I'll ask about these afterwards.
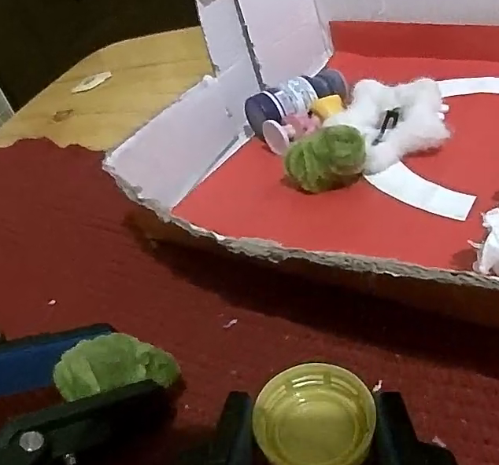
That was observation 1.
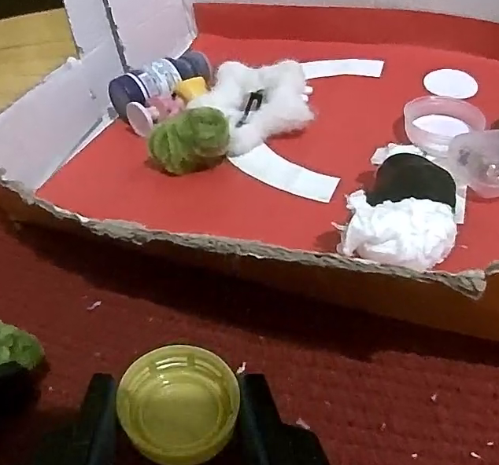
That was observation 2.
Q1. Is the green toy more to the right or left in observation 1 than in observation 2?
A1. right

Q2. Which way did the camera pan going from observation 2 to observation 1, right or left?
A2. left

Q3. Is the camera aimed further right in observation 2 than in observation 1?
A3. yes

